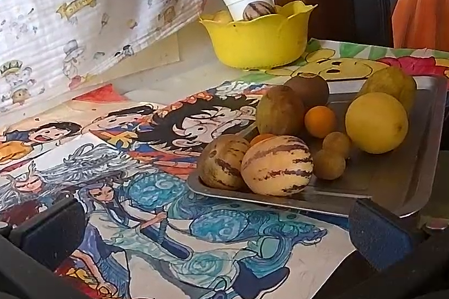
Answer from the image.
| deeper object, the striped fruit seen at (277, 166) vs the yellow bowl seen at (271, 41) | The yellow bowl. |
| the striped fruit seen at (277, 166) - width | 0.053 m. |
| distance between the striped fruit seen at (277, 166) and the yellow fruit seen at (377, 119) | 0.107 m. |
